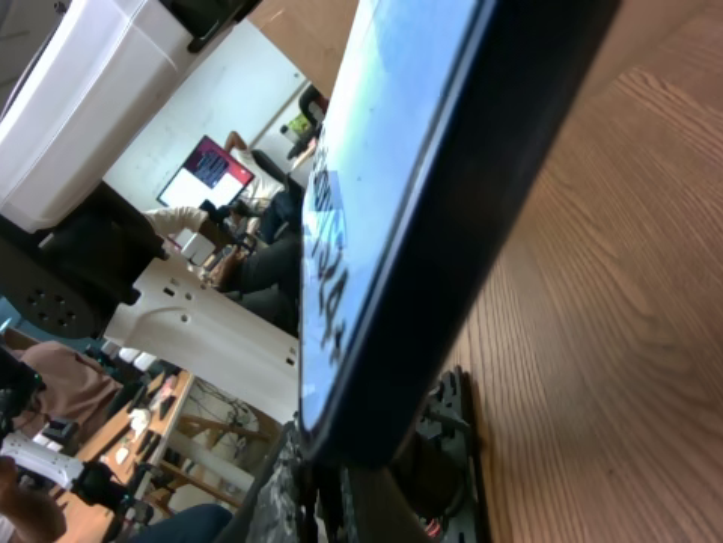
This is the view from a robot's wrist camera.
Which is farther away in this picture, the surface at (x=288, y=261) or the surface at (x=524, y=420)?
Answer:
the surface at (x=288, y=261)
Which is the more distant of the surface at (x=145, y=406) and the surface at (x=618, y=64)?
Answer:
the surface at (x=145, y=406)
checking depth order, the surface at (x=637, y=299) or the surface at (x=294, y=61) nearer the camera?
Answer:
the surface at (x=637, y=299)
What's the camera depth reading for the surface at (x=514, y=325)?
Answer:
0.592 m
